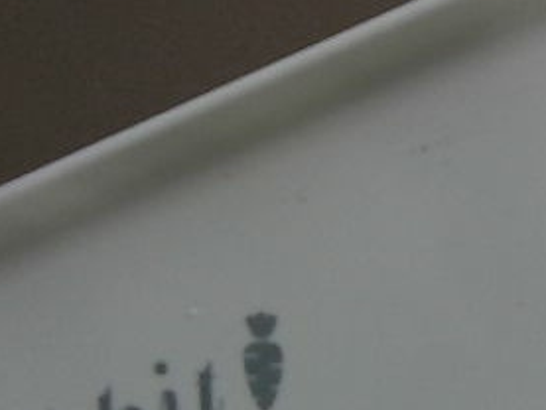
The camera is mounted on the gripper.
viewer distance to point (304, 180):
163 mm
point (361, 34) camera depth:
155 mm
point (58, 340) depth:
172 mm
